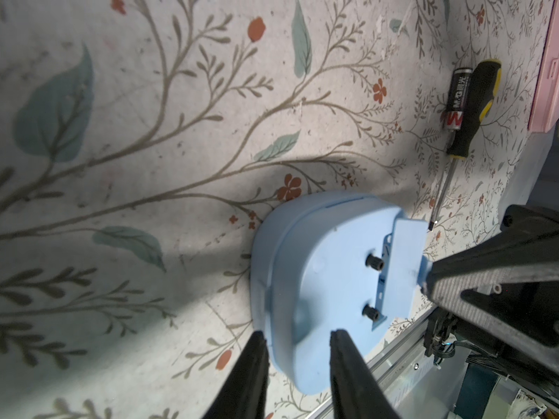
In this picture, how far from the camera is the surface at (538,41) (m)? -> approx. 0.310 m
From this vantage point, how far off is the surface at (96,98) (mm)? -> approx. 73 mm
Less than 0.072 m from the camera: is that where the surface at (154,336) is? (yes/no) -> no
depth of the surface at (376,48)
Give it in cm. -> approx. 13.3 cm
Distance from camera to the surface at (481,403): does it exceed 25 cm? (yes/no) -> yes
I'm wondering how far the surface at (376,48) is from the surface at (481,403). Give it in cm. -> approx. 85.4 cm
